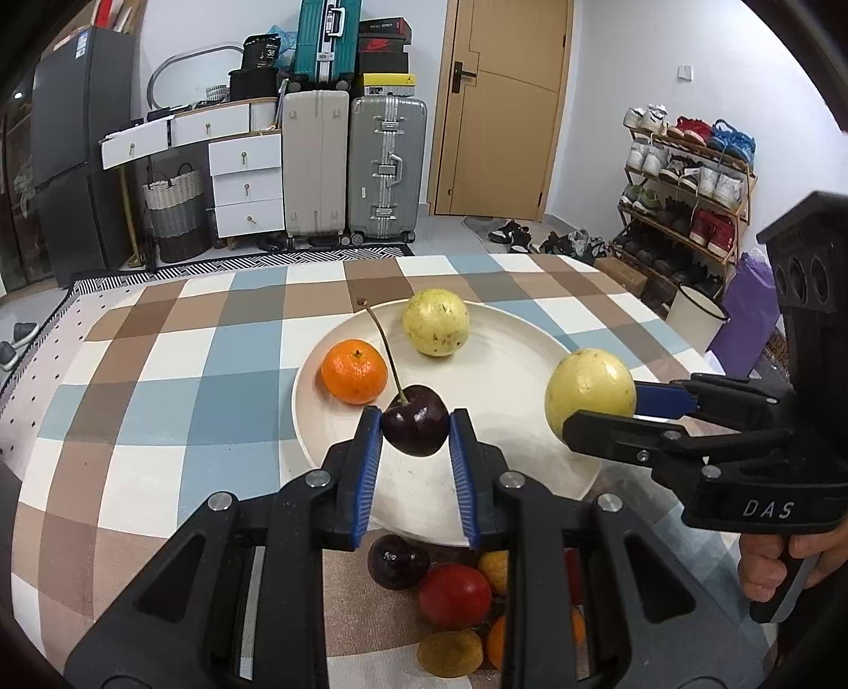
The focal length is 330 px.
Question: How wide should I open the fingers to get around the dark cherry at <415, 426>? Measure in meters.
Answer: 0.027 meters.

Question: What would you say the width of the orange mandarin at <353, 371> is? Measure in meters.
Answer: 0.048 meters.

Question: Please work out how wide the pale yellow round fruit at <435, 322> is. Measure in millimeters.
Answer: 56 millimeters.

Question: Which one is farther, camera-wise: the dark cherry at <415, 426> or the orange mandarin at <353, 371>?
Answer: The orange mandarin.

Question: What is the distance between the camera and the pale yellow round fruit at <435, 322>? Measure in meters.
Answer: 0.252 meters.

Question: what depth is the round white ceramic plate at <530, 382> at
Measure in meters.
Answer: 0.263 meters.

